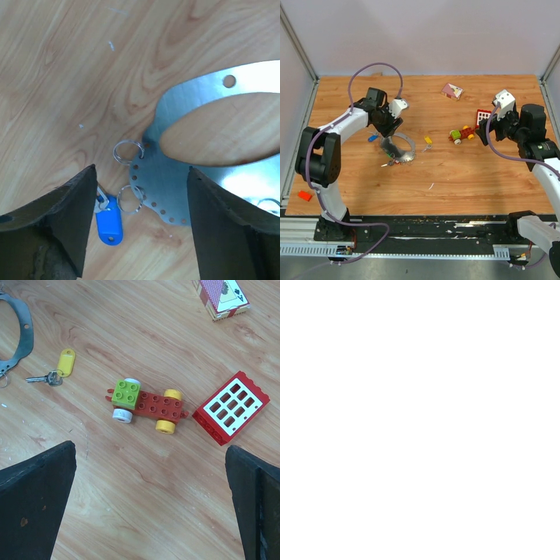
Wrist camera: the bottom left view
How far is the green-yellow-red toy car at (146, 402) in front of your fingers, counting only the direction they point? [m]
approximately 0.162 m

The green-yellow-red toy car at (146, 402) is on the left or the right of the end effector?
left

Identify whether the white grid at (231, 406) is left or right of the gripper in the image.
right

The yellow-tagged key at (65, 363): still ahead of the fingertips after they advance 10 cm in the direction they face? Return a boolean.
true

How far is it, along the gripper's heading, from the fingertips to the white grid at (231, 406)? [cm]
approximately 16.4 cm

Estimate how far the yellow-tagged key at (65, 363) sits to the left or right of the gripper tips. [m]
0.142 m to the left

